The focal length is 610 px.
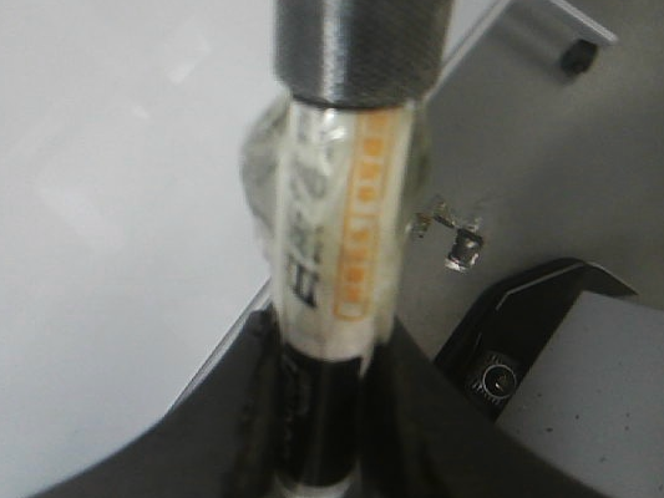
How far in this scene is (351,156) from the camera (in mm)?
74

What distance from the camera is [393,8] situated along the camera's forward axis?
0.210 feet

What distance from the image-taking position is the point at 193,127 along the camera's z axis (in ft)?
1.031

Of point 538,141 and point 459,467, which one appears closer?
point 459,467

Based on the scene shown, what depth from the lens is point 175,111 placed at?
302mm

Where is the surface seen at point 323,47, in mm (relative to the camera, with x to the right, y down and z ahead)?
(-1, -22, 67)

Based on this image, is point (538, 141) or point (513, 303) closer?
point (513, 303)

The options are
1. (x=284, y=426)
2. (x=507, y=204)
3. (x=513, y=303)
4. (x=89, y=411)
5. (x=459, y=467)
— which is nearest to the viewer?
(x=459, y=467)

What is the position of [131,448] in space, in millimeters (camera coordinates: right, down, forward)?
(-24, 23, 74)

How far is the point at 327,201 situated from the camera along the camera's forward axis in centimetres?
7.9

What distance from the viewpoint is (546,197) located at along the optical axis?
1127mm

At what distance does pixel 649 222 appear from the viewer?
1127mm

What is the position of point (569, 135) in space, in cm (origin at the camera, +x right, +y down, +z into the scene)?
(44.6, -21.4, 114.8)

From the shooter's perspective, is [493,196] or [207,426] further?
[493,196]

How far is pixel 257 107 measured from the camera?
337 millimetres

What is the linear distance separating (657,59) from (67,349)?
1218mm

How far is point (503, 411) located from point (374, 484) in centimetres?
84.5

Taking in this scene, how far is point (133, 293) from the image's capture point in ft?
1.112

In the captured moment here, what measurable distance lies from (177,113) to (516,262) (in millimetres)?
905

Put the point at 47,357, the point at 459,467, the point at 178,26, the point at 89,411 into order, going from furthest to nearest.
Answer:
the point at 89,411
the point at 47,357
the point at 178,26
the point at 459,467

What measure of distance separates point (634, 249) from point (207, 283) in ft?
3.160

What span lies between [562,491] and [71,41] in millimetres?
280

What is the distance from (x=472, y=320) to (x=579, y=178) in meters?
0.345
